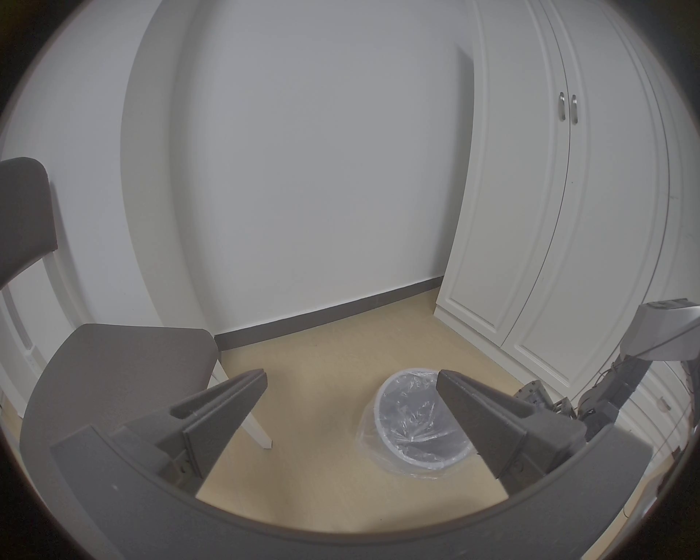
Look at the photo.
| additional distance the surface at [392, 139] beyond the surface at [248, 151] | 20 cm |
| the surface at [273, 416] depth (from camera) | 49 cm |
| camera-to-surface at [240, 280] distance | 62 cm |
| the surface at [400, 295] depth value | 110 cm |
